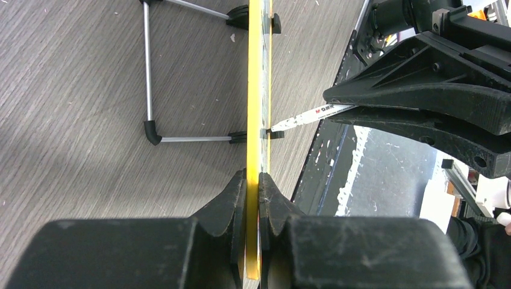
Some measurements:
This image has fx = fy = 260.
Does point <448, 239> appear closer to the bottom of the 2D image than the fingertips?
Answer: Yes.
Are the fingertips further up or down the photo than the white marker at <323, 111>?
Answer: Down.
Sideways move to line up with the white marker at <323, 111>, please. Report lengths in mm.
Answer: Right 59 millimeters.
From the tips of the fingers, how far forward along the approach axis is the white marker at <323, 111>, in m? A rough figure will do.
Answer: 0.08 meters.
